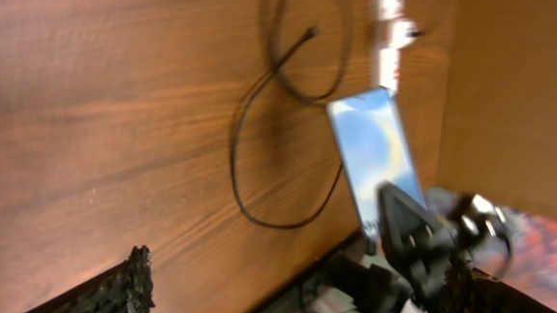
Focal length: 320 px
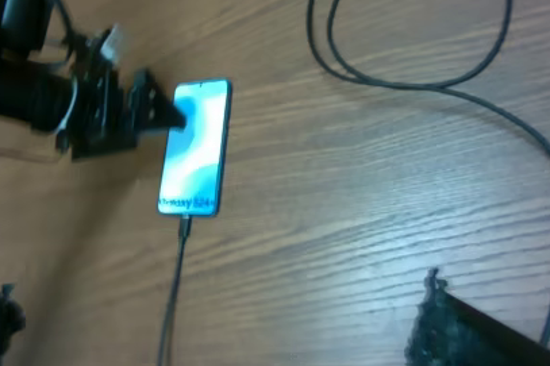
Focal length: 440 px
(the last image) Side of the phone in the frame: left.
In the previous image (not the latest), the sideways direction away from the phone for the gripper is left.
